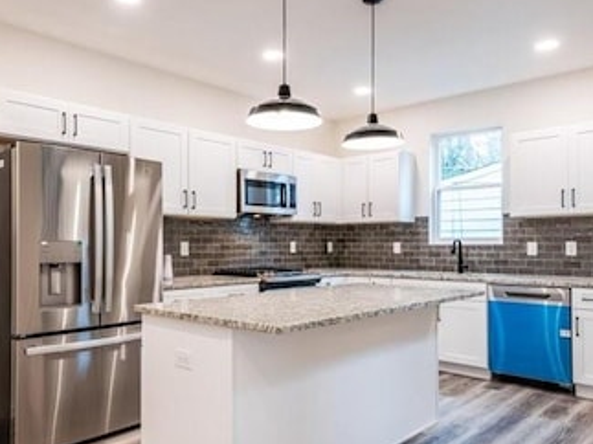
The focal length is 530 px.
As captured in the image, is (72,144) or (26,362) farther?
(72,144)

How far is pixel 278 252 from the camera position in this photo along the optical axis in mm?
5940

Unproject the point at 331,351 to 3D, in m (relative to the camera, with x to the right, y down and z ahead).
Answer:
(0.16, 0.64, 2.61)

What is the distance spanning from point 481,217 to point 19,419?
179 inches

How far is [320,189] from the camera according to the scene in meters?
5.99

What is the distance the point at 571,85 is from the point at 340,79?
2049mm

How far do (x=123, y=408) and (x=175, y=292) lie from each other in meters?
0.93

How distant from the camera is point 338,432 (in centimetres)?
266

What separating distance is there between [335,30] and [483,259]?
9.28 ft

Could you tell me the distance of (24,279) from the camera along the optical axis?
2851 millimetres

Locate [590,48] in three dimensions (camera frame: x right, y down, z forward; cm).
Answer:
(229, -135, 453)

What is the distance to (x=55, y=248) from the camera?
9.80ft

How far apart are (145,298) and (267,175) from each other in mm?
2109

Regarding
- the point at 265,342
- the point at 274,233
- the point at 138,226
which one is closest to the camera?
the point at 265,342

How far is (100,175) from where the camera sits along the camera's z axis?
3.23 meters

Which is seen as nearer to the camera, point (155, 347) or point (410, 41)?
point (155, 347)

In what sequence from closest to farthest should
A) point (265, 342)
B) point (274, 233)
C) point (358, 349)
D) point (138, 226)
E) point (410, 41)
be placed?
point (265, 342) → point (358, 349) → point (138, 226) → point (410, 41) → point (274, 233)

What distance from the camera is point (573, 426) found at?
3.61 meters

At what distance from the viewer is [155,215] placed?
358cm

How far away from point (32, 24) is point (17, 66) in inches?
12.3

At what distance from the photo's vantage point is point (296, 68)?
4829 mm

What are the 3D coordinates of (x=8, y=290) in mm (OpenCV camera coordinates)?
(-1653, 396, 2887)

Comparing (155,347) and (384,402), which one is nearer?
(155,347)
